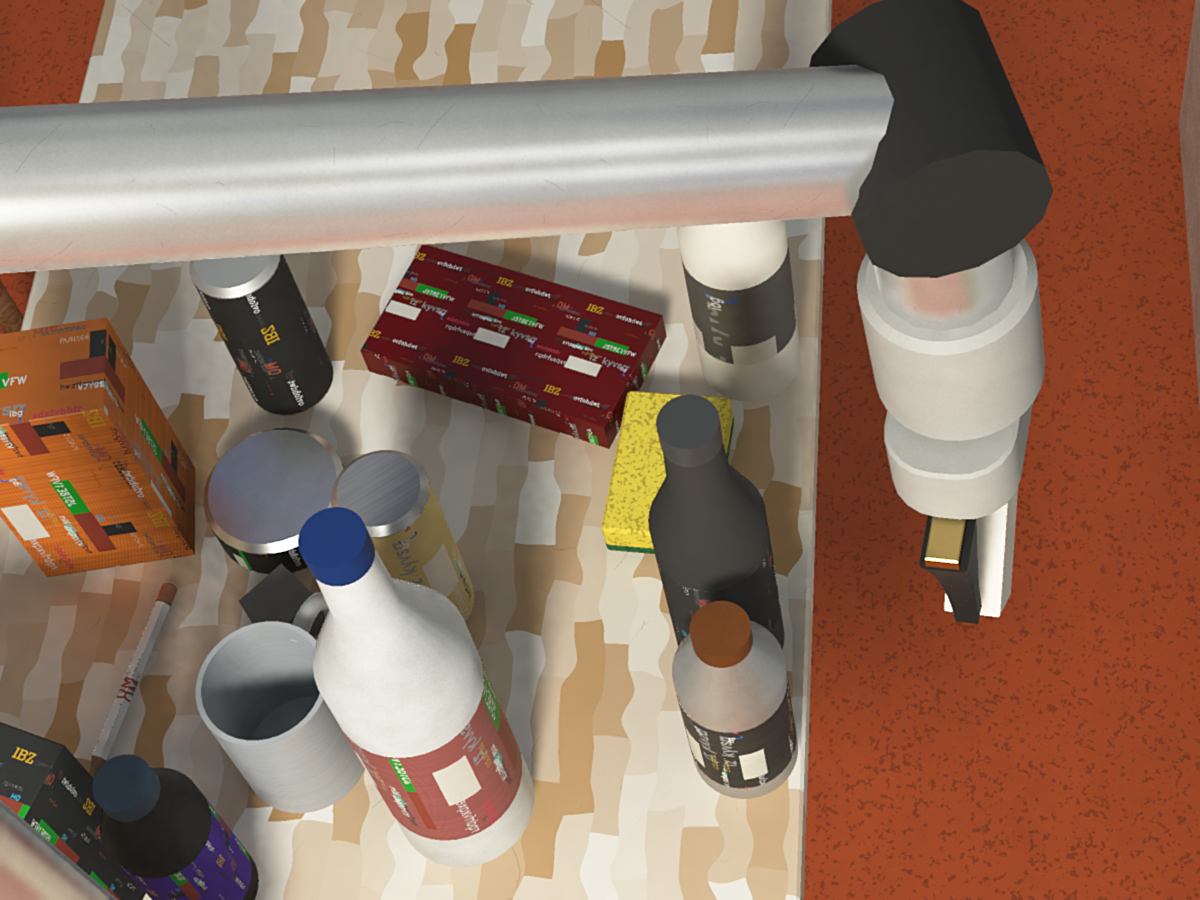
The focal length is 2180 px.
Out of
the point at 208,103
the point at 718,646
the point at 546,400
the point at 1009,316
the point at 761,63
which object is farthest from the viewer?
the point at 761,63

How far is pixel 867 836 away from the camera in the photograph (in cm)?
213.4

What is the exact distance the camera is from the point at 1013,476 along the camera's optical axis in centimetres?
73.5

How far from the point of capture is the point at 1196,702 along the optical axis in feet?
7.081

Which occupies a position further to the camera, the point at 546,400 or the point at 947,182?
the point at 546,400

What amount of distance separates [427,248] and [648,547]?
0.253 metres

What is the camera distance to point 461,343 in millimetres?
1318

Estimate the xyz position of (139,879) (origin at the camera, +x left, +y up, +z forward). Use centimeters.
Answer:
(23.3, -21.8, 110.4)

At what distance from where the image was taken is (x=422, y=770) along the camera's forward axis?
1058mm

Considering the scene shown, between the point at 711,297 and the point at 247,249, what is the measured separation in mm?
656

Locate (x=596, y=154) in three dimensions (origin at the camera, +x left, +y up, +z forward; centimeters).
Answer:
(0.1, 7.9, 58.4)

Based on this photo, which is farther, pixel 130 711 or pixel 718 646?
pixel 130 711

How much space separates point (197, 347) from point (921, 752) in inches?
41.26

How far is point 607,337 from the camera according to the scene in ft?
4.281

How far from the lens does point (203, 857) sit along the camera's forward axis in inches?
43.50

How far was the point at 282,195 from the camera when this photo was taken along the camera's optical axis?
56.4cm

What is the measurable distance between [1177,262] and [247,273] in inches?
57.81
